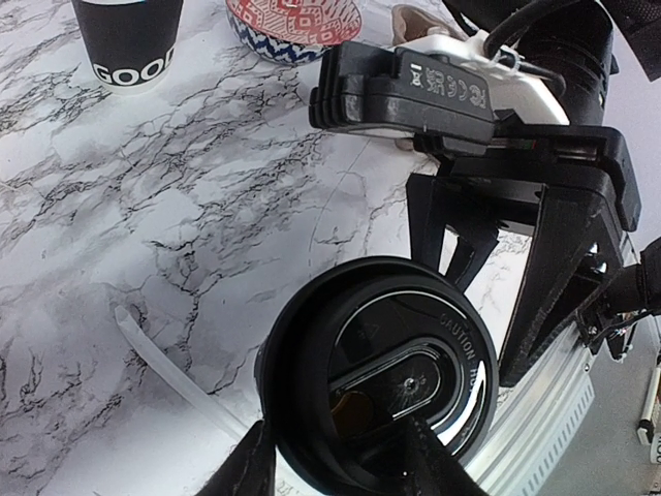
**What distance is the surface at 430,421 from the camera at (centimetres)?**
9.8

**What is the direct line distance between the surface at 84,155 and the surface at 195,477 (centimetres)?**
22.2

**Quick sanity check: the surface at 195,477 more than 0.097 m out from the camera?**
yes

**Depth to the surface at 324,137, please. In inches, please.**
10.6

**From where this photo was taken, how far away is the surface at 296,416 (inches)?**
3.5

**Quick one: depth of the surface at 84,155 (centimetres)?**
19.1

